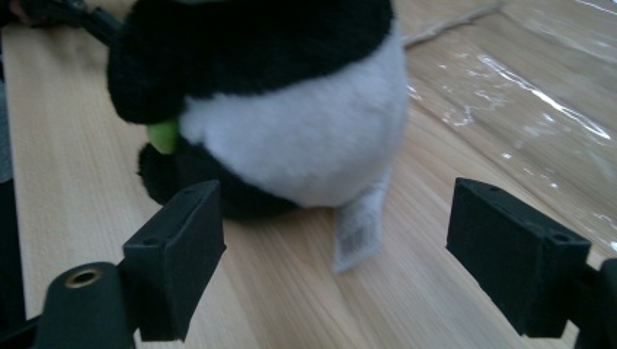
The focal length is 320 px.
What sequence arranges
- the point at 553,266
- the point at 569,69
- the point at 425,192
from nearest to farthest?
1. the point at 553,266
2. the point at 425,192
3. the point at 569,69

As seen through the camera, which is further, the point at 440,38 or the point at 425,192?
the point at 440,38

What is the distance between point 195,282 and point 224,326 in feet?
0.254

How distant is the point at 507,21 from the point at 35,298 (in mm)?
438

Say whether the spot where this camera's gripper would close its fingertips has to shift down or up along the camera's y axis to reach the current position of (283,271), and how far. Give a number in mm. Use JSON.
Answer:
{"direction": "down", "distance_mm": 39}

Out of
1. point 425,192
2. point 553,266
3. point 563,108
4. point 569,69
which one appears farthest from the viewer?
point 569,69

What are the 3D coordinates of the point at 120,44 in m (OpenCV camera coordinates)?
(-0.078, -0.054, 0.130)

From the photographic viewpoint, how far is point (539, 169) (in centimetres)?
20.5

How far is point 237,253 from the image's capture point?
16.1 cm

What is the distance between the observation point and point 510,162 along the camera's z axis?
0.208m

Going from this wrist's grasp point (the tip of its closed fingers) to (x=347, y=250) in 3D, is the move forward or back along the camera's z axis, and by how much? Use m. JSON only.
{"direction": "forward", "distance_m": 0.052}

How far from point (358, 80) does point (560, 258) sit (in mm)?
87

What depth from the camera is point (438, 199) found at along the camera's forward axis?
0.186 meters

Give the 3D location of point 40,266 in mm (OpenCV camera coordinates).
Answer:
(-130, 45, 153)

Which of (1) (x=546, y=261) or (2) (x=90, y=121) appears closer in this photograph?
(1) (x=546, y=261)

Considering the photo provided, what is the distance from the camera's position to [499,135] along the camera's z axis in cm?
22.2

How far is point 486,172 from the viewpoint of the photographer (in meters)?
0.201

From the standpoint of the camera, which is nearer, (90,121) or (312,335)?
(312,335)

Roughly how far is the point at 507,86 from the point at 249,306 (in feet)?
0.849

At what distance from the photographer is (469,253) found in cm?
8.7

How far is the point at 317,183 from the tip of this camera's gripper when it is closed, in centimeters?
2.9

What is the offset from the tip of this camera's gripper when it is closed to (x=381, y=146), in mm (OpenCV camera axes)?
(24, -21, 29)

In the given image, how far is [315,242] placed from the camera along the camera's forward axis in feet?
0.549

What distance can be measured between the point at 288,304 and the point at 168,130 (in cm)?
9.7

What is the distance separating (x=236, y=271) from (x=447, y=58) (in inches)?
9.88

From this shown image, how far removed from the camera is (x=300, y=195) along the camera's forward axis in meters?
0.146

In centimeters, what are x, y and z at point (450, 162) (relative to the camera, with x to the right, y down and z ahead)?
(9.3, -0.9, 20.5)
